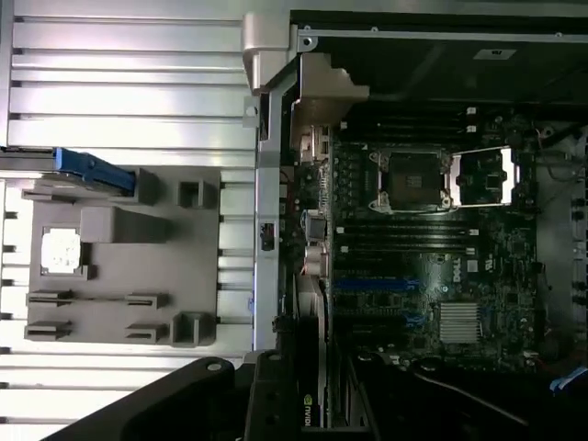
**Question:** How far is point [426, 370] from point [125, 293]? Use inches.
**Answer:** 15.6in

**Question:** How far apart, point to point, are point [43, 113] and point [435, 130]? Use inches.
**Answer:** 18.5in

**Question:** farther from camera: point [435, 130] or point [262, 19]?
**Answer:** point [435, 130]

